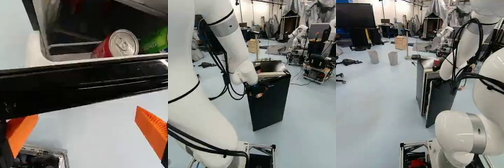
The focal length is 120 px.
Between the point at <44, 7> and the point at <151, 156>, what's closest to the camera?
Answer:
The point at <44, 7>.
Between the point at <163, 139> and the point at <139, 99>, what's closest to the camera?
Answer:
The point at <163, 139>.
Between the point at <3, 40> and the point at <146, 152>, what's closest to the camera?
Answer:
The point at <3, 40>.
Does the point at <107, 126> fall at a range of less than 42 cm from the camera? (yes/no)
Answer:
No.
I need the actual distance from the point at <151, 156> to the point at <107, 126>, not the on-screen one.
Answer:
48.4 cm.
